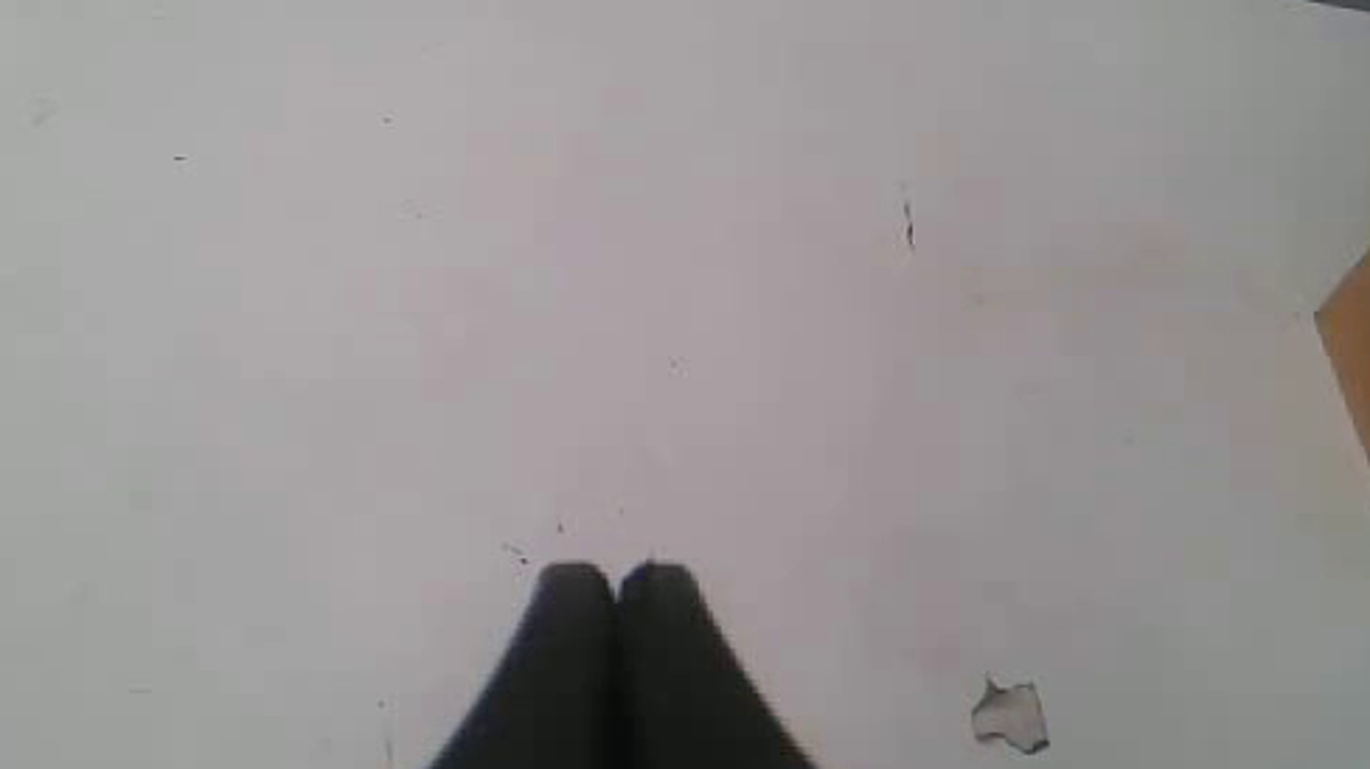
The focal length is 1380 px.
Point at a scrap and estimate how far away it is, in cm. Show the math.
Pixel: (1009, 719)
Endpoints: (970, 710), (1045, 721)
Span in the image = √((1045 - 970)² + (721 - 710)²) = 76 px
Physical span ≈ 2.0 cm
Distance = focal length × physical span / span in the image = 1380 × 2.0 / 76 = 36.3 cm
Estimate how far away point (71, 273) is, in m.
0.447
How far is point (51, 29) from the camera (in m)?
0.553
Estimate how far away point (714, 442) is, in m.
0.430
